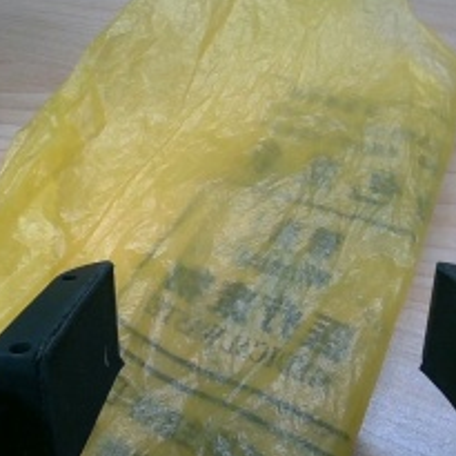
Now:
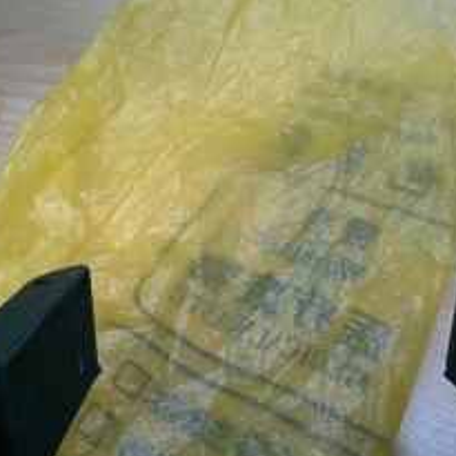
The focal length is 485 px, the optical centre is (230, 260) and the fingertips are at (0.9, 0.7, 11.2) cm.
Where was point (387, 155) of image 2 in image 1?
[350, 167]
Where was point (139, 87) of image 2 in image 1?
[117, 112]
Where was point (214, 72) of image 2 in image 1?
[188, 95]
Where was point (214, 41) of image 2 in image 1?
[188, 66]
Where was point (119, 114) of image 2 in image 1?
[98, 138]
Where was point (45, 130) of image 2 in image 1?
[28, 155]
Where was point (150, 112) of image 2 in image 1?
[128, 135]
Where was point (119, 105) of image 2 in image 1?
[98, 129]
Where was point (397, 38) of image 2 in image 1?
[360, 57]
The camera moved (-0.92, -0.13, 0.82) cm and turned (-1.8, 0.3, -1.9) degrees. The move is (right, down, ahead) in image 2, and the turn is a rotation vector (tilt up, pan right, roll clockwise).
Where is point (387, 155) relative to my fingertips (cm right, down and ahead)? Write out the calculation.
Same point in image 1: (350, 167)
Lens distortion: small
Without the rotation = (350, 167) rotated by (1.8, -0.3, 1.9) degrees = (351, 155)
Parallax in x = 351 - 387 = -36 px
Pixels from centre = 351 - 230 = 121 px
Depth = (focal length * move right - pixels from centre * move ahead) / parallax = (485 * (-0.92) - 121 * 0.82) / (-36) = (-446.2 - 99.22) / (-36) = -545.42 / (-36) = 15.2 cm
Right of the camera = (x - centre x) * depth / focal length = (387 - 230) * 15.2 / 485 = 4.9 cm
Down from the camera = (y - centre y) * depth / focal length = (155 - 260) * 15.2 / 485 = -3.3 cm
From the fingertips = (right, down, depth) - fingertips = (4.9, -3.3, 15.2) - (0.9, 0.7, 11.2) = (4.0, -4.0, 4.0) cm
Would the fingertips close on that exact spot? no
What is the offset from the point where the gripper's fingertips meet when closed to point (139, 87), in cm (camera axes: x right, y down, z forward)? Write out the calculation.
Same point in image 1: (117, 112)
Lens distortion: small
Without the rotation = (117, 112) rotated by (1.8, -0.3, 1.9) degrees = (118, 91)
Parallax in x = 118 - 139 = -21 px
Pixels from centre = 118 - 230 = -112 px
Depth = (focal length * move right - pixels from centre * move ahead) / parallax = (485 * (-0.92) - (-112) * 0.82) / (-21) = (-446.2 - (-91.84)) / (-21) = -354.36 / (-21) = 16.9 cm
Right of the camera = (x - centre x) * depth / focal length = (139 - 230) * 16.9 / 485 = -3.2 cm
Down from the camera = (y - centre y) * depth / focal length = (87 - 260) * 16.9 / 485 = -6.0 cm
From the fingertips = (right, down, depth) - fingertips = (-3.2, -6.0, 16.9) - (0.9, 0.7, 11.2) = (-4.1, -6.7, 5.7) cm
Would the fingertips close on that exact spot? no
